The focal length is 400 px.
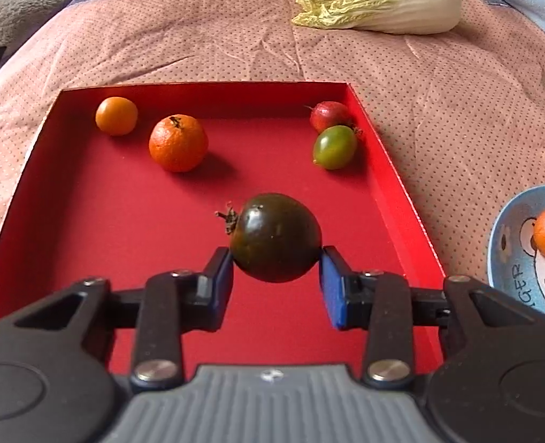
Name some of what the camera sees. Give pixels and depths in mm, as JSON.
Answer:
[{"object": "dark round tomato", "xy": [276, 236], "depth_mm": 143}, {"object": "shallow red tray", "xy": [396, 182], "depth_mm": 242}]

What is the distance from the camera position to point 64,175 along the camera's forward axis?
258mm

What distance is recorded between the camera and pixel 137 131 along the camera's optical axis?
0.959ft

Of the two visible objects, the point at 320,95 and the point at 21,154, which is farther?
the point at 320,95

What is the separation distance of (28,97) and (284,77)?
24.6 centimetres

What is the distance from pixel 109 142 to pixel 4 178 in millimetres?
90

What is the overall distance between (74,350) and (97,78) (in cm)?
32.8

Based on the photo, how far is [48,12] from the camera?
648 mm

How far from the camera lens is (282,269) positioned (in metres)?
0.146

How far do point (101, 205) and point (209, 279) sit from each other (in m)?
0.164

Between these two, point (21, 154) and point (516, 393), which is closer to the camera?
point (516, 393)

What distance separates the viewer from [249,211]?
5.85 inches

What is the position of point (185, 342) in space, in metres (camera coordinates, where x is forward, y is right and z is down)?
(0.199, -0.045, 0.064)

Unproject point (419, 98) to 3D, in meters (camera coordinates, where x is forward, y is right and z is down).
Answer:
(0.347, 0.140, -0.113)

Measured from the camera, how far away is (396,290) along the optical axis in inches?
3.86

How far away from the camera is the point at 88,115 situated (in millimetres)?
291

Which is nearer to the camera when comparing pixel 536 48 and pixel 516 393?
pixel 516 393

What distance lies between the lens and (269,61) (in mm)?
363
